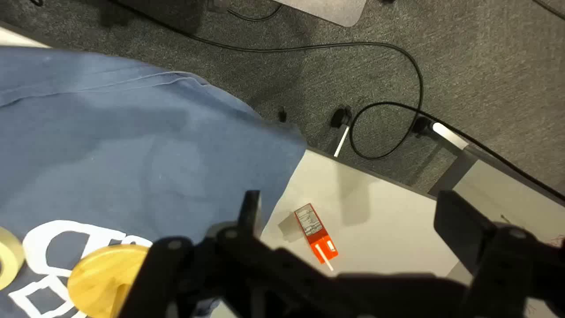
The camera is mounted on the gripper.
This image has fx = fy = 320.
<question>What is the depth value of the point at (337, 170) (cm)?</question>
<answer>Approximately 53.7 centimetres</answer>
<question>Report the depth value at the point at (510, 262). Answer in cm.</question>
<answer>Approximately 9.2 centimetres</answer>
<question>Along the viewing direction, how far away is the point at (533, 119) (cm)?</question>
<answer>Approximately 154.8 centimetres</answer>
<question>How far is the point at (536, 156) from me, looking through this camera (cm)?</question>
<answer>Approximately 165.3 centimetres</answer>
<question>What's the depth of the point at (372, 174) in this frame (cm)?</question>
<answer>Approximately 56.2 centimetres</answer>
